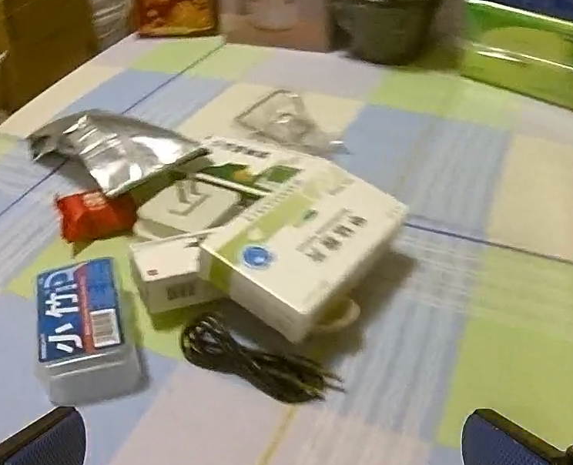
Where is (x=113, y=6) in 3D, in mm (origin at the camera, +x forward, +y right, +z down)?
(1545, -496, -665)

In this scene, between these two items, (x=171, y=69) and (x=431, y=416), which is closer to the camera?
(x=431, y=416)

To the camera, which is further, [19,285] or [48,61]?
[48,61]

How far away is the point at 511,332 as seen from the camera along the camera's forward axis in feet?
1.080

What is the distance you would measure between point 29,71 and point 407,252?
3.788 ft

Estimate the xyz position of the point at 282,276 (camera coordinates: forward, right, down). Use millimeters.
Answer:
(298, -2, 23)

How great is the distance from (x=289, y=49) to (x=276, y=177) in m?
0.319

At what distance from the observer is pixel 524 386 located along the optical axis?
0.973 feet

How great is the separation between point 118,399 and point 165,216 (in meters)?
0.132

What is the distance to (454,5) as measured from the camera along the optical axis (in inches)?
23.40

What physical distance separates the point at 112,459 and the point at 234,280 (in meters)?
0.113

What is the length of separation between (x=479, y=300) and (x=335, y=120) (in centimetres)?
24.7

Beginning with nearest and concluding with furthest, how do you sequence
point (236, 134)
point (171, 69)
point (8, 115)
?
point (236, 134), point (171, 69), point (8, 115)

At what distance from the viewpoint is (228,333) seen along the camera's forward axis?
0.312 meters

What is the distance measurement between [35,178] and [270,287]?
0.296m

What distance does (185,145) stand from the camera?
427 millimetres

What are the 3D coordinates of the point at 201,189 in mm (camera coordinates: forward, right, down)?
(404, -60, -31)

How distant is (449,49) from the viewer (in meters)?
0.676

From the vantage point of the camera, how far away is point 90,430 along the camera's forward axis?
27.9 cm

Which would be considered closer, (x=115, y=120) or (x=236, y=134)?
(x=115, y=120)

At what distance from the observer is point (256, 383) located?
0.996 feet

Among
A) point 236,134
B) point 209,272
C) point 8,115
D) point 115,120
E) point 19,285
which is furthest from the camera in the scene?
point 8,115

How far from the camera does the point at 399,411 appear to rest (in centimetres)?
28.8
